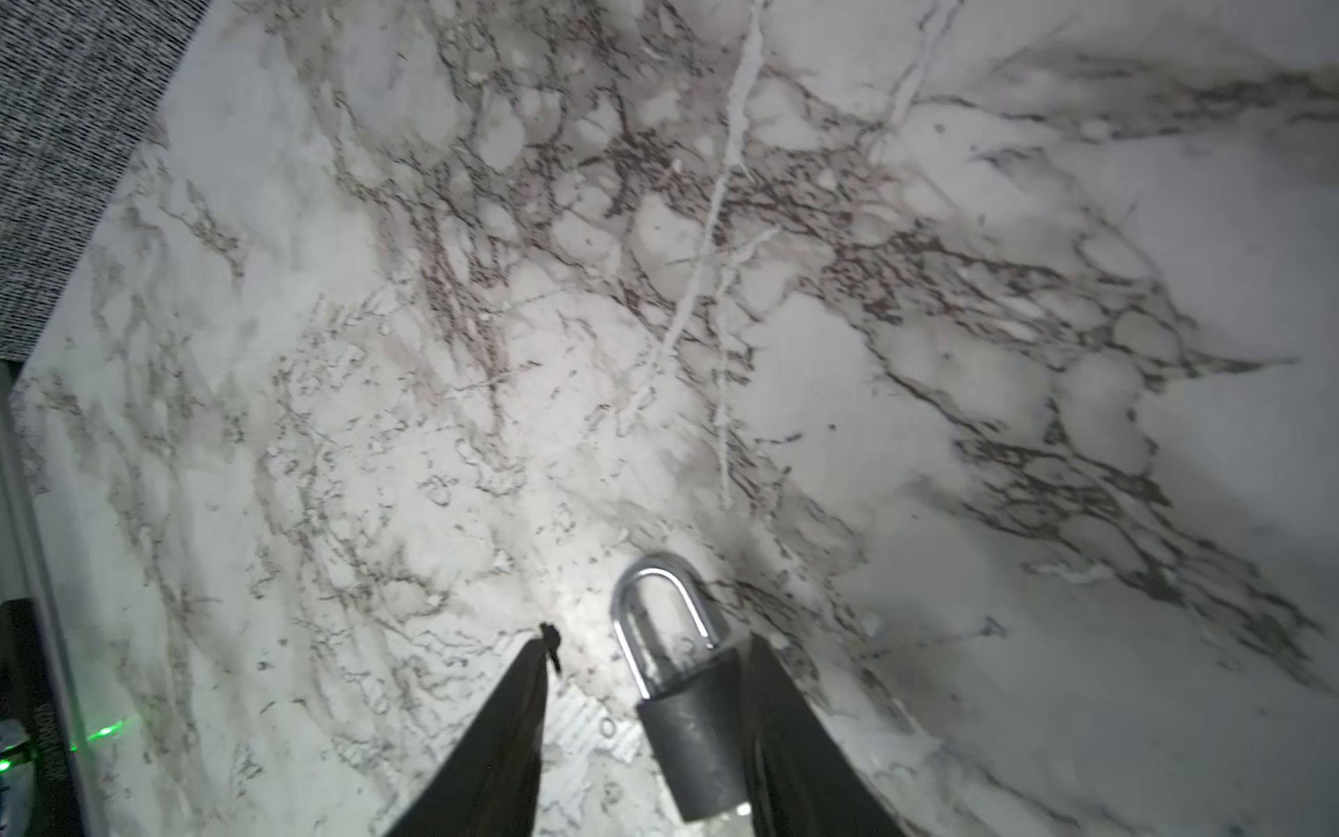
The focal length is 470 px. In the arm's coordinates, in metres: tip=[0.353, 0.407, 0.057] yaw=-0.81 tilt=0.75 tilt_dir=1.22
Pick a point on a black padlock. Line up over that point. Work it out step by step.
Black padlock: pixel (690, 707)
Where the gripper would land: (701, 619)
Error right in the image ≈ 0.002 m
Error up in the image ≈ -0.016 m
Image right, in the arm's axes = (cos(yaw), sin(yaw)) = (cos(-0.81), sin(-0.81)) = (0.689, -0.724)
Image up, in the arm's axes = (-sin(yaw), cos(yaw)) = (0.724, 0.689)
Move = error right · image right + error up · image up = 0.002 · (0.689, -0.724) + (-0.016) · (0.724, 0.689) = (-0.010, -0.012) m
New position = tip + move = (0.353, 0.407) + (-0.010, -0.012) = (0.343, 0.395) m
Length of the move = √((-0.010)² + (-0.012)²) = 0.016 m
Lined up to begin with (within 0.02 m)? 0.016 < 0.02, so yes
